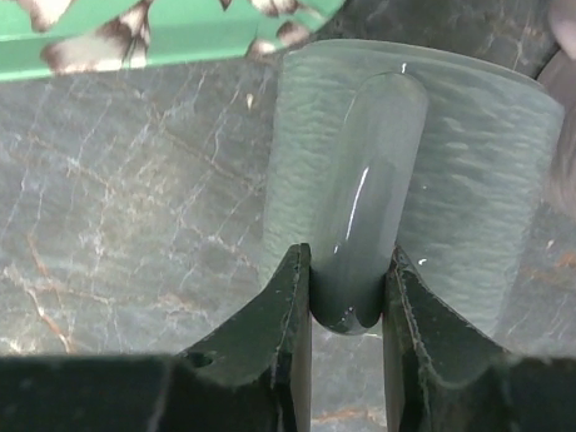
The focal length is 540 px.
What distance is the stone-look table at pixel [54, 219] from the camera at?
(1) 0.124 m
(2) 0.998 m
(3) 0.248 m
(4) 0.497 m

(3)

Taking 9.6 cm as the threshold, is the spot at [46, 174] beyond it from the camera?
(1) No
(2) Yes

(2)

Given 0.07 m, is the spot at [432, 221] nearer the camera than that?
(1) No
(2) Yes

(1)

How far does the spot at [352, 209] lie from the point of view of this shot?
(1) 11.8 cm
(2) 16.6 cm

(1)

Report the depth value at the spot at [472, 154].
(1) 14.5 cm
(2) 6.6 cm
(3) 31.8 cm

(1)

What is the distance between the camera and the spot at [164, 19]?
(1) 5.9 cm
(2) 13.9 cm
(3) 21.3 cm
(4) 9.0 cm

(3)

